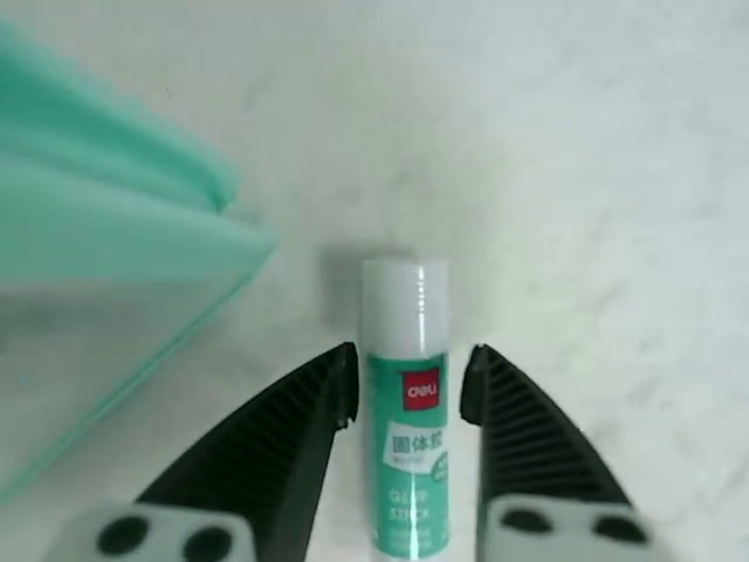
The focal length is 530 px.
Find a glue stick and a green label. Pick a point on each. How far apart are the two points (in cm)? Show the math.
Glue stick: pixel (404, 293), depth: about 14.1 cm
Green label: pixel (406, 389), depth: about 14.4 cm
Gap across the image: about 2.6 cm
Depth gap = 14.4 - 14.1 = 0.3 cm
Total distance = sqrt(gap across the image^2 + depth gap^2) = sqrt(2.6^2 + 0.3^2) = 2.6 cm
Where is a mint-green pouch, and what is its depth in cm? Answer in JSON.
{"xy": [95, 275], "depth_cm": 16.1}
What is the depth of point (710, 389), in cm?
17.7
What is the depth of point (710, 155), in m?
0.163
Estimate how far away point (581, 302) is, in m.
0.172
